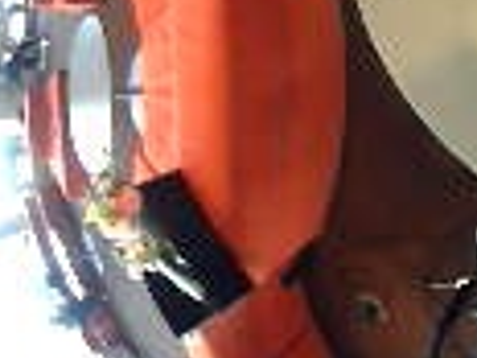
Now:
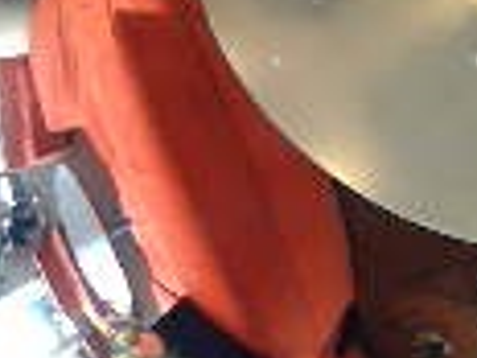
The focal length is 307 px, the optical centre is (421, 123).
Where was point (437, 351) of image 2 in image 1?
[371, 315]
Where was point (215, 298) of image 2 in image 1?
[211, 177]
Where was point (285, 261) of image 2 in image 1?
[282, 173]
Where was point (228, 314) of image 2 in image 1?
[215, 197]
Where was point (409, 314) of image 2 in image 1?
[359, 270]
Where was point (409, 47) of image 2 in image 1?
out of view
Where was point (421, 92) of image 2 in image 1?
out of view
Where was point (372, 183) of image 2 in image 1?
[430, 109]
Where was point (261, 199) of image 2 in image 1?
[284, 109]
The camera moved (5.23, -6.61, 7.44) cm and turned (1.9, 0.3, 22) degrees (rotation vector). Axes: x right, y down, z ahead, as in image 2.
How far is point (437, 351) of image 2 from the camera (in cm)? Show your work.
In image 1: (371, 315)
Lens distortion: too large to triangulate
Depth ≈ 121.7 cm
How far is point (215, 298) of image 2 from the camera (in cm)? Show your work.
In image 1: (211, 177)
Lens distortion: too large to triangulate
Depth ≈ 55.9 cm
